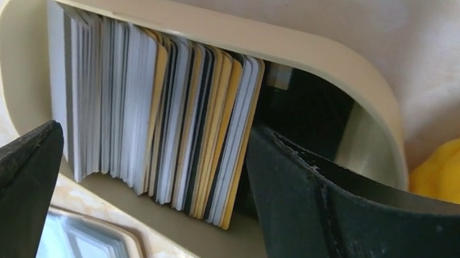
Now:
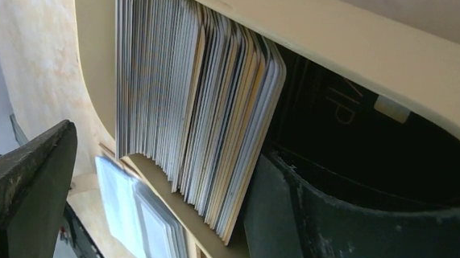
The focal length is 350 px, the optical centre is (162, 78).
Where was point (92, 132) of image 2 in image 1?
hidden
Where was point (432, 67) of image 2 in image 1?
[297, 46]
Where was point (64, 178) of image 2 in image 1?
on the gripper
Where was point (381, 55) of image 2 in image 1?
[269, 42]
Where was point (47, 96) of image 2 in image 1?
out of view
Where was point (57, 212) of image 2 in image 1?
on the gripper
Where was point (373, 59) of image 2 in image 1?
[266, 45]
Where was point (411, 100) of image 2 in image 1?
[294, 62]
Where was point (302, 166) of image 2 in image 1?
on the gripper
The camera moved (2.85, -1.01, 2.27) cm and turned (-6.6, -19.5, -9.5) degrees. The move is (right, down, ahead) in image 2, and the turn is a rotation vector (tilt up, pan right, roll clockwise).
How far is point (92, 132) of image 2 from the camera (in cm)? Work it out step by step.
Match in image 1: hidden, so can't triangulate
Depth by eye ≈ 36.1 cm
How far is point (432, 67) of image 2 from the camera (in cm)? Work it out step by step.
Match in image 1: (297, 46)
Lens distortion: small
With the camera's turn undone = (297, 46) rotated by (6.6, 19.5, 9.5) degrees = (474, 32)
Shift in x = 474 - 432 = 42 px
Pixels from centre = 474 - 162 = 312 px
Depth = (focal length · move right - pixels from centre · move ahead) / shift = (350 · 2.85 - 312 · 2.27) / 42 = (997.5 - 708.24) / 42 = 289.26 / 42 = 6.9 cm
